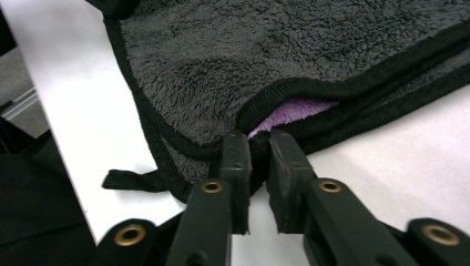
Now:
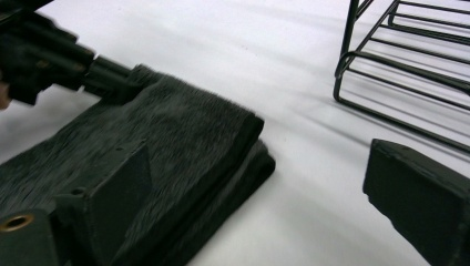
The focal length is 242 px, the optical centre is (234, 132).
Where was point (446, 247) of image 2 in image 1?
on the gripper
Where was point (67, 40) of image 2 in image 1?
out of view
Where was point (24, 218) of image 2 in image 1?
on the gripper
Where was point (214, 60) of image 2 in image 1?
out of view
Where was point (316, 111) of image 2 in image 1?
out of view
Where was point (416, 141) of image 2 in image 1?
out of view
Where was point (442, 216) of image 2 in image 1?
on the gripper
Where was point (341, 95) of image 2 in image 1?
out of view
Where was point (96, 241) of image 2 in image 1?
on the gripper
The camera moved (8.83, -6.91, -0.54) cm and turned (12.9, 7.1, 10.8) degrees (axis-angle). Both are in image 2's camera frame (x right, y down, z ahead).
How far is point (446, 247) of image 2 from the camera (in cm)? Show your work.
In image 1: it moves with the camera, so can't triangulate
Depth ≈ 6.1 cm
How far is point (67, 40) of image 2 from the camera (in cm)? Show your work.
In image 1: out of view, so can't triangulate
Depth ≈ 19.8 cm
